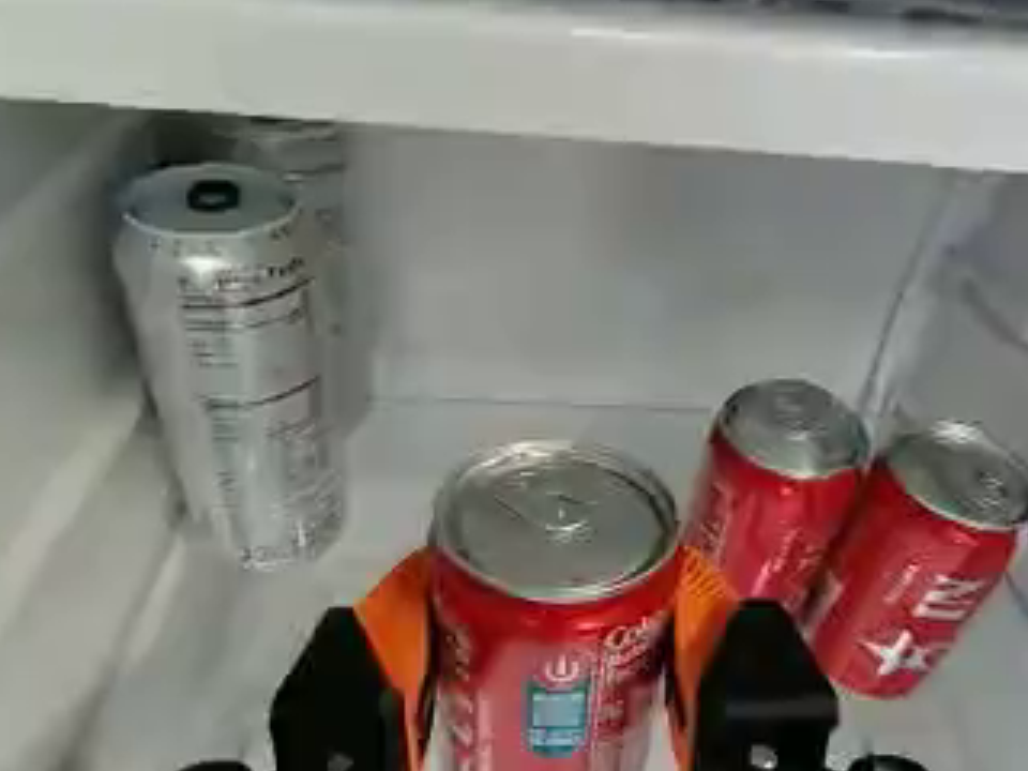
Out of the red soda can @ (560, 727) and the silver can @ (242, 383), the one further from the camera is the silver can.
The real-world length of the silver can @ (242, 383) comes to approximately 158 mm.
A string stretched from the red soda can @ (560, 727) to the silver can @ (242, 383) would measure 181 mm.
